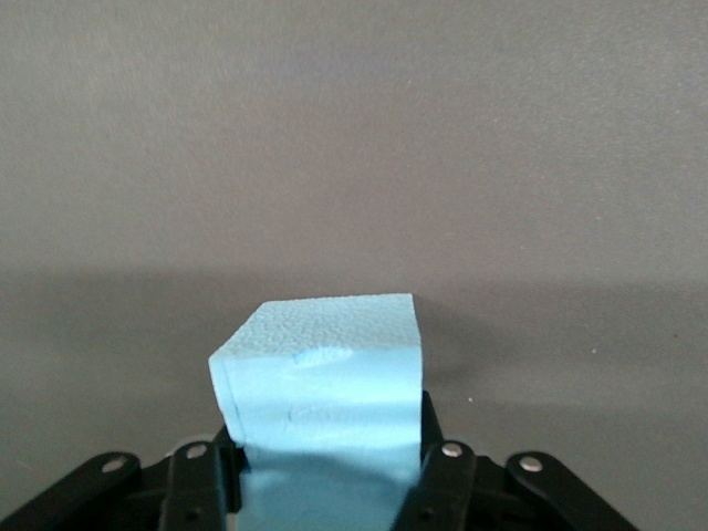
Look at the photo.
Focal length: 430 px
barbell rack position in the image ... not visible
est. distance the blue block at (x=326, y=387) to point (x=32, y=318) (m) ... 0.148
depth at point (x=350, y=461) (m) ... 0.120
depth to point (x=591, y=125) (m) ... 0.154
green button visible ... false
